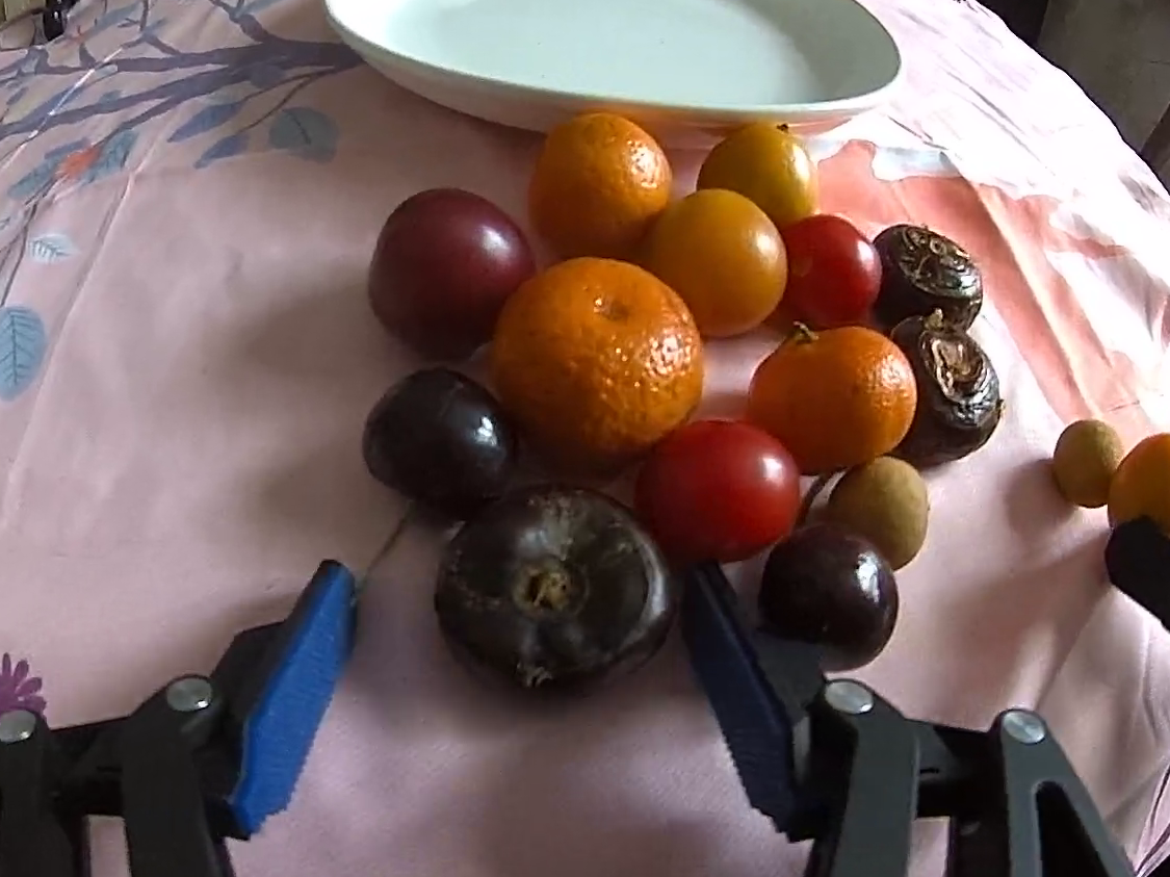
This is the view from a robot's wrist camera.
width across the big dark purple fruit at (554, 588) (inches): 1.6
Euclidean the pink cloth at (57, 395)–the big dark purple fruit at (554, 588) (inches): 5.9
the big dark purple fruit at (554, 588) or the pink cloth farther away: pink cloth
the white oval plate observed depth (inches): 10.1
